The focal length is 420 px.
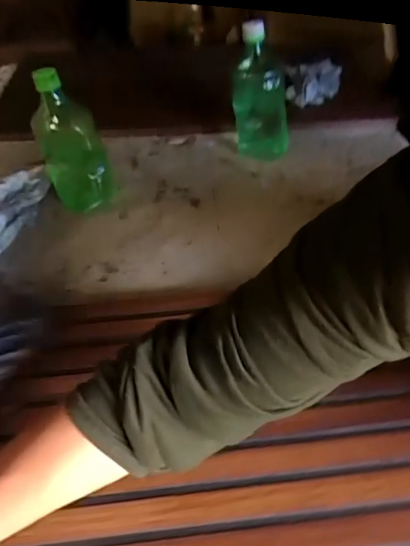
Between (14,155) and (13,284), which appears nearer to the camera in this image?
(13,284)

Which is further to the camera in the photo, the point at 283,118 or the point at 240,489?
the point at 283,118

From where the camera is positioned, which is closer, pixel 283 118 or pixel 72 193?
pixel 72 193

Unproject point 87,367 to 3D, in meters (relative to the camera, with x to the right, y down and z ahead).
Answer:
(-0.125, 0.101, 0.448)

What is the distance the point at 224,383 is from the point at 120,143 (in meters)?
0.655

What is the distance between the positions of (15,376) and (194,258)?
27.0 cm

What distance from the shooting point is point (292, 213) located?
2.143ft

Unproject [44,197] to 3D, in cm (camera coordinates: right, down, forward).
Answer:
(-24.2, -11.3, 63.2)

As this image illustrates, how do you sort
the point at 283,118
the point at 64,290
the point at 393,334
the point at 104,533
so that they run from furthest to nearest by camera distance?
the point at 283,118 > the point at 64,290 > the point at 104,533 > the point at 393,334

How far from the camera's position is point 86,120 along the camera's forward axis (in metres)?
0.630

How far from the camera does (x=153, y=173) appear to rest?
2.191ft

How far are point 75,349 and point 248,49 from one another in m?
0.539

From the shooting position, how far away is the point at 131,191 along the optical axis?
654 mm

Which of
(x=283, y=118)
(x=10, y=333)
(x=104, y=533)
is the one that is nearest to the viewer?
(x=104, y=533)

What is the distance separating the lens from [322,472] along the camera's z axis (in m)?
0.375

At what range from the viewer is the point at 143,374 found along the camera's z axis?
0.259 metres

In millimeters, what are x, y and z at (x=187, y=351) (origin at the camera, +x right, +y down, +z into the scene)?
(-11, 48, 257)

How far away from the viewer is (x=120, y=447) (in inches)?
10.82

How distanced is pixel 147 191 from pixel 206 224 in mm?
117

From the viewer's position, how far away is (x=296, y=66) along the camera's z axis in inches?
34.82

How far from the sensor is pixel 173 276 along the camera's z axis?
22.12 inches

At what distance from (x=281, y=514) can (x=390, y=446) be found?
0.399 feet

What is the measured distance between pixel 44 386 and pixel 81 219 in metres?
0.289
